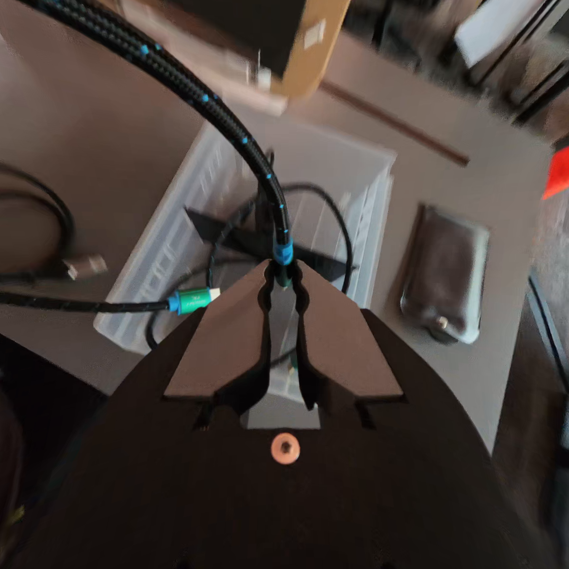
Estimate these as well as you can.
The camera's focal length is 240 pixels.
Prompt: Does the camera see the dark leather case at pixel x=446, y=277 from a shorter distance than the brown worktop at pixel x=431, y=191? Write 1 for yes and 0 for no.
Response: 1

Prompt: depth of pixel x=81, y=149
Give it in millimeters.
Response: Close to 340 mm.

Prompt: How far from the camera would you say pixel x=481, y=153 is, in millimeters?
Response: Roughly 447 mm.

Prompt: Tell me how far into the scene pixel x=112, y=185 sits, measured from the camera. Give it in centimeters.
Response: The depth is 33.2 cm.

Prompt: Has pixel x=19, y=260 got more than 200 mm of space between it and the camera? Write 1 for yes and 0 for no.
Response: 1

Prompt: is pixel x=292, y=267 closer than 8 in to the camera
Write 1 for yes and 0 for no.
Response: 1

